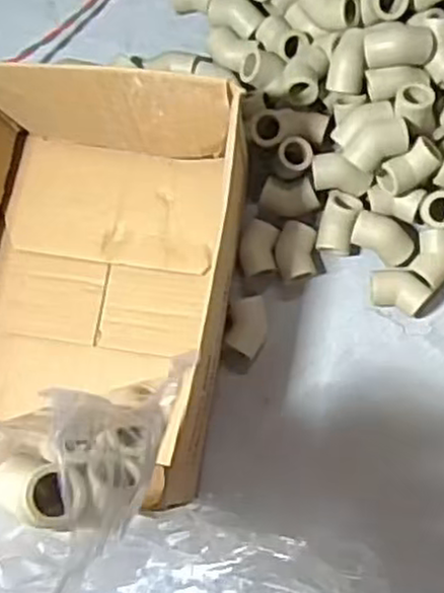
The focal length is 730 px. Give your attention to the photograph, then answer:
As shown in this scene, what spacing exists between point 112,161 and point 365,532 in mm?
372

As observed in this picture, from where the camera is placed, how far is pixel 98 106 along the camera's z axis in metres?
0.562

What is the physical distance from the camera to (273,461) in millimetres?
567

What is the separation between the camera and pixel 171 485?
0.471m

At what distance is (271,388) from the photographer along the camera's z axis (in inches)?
22.78

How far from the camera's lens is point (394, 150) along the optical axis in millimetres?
541

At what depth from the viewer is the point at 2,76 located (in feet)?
1.778

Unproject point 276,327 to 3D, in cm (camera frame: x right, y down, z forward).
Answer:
(4.5, 2.6, 58.7)

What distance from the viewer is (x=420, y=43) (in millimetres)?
541

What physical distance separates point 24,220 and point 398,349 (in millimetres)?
338

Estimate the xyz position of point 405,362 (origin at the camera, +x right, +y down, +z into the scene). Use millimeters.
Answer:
(148, 53, 574)

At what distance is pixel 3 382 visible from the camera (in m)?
0.603

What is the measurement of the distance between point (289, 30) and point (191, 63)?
0.087 metres

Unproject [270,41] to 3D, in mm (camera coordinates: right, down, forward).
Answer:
(41, -215, 620)

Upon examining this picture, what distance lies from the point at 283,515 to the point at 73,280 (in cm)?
26.1

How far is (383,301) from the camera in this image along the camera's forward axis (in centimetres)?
56.7

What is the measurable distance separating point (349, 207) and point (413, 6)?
0.536 ft

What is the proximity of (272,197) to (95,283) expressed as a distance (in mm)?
166
